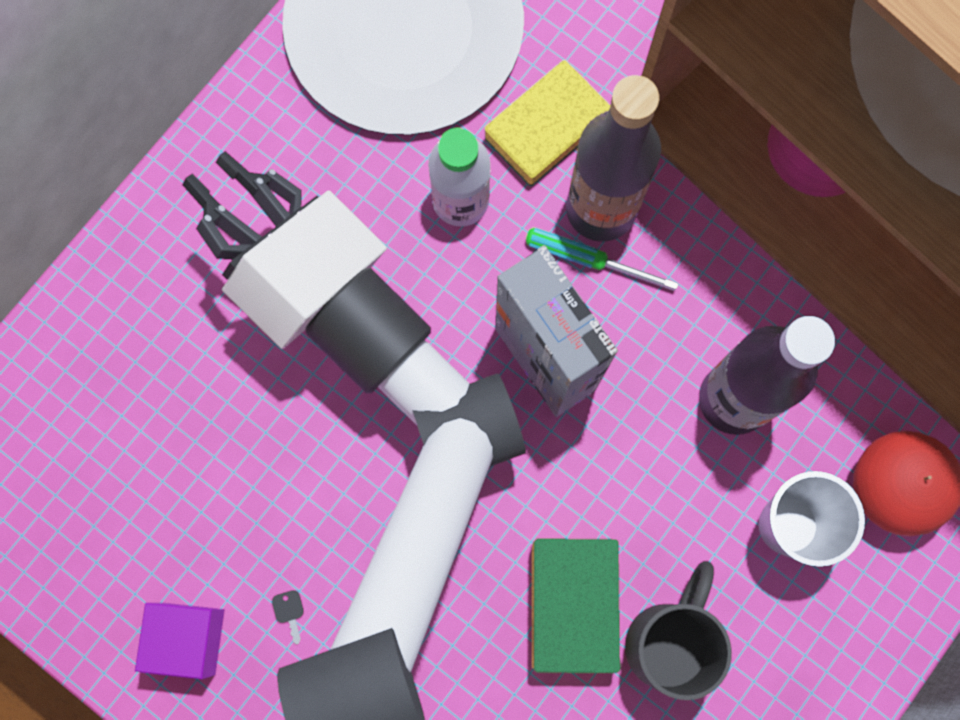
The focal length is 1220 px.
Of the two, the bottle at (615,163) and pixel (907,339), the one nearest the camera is the bottle at (615,163).
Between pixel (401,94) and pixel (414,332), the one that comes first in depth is pixel (414,332).
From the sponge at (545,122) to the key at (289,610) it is 446 mm.
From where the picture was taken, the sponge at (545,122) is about 1012 mm away.
